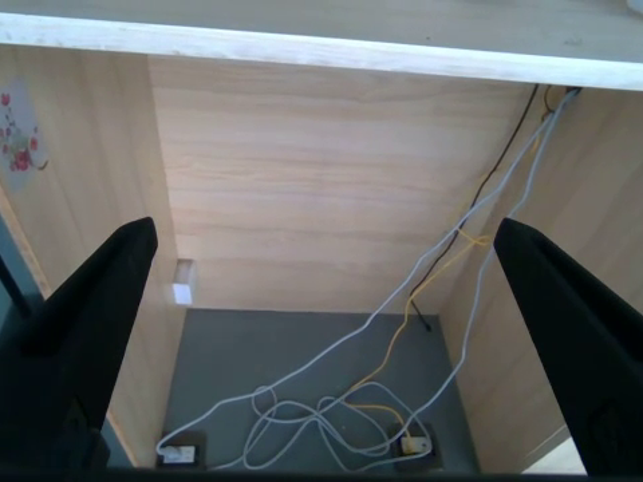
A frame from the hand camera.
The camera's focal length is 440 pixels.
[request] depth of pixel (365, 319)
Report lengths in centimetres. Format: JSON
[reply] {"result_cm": 128.0}
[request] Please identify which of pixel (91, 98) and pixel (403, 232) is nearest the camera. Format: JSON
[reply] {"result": "pixel (91, 98)"}
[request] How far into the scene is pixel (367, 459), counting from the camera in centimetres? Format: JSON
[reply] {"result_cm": 103.8}
